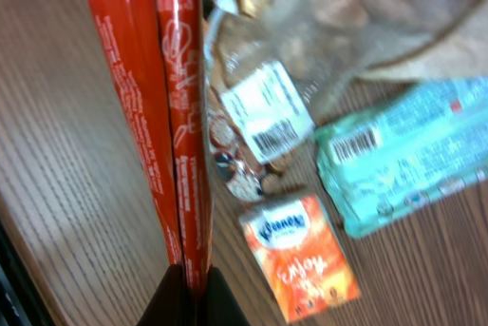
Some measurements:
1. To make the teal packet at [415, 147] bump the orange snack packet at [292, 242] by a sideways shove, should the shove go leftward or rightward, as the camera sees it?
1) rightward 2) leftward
2
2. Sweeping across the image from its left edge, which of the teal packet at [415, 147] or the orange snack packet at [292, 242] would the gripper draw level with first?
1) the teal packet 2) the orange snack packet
2
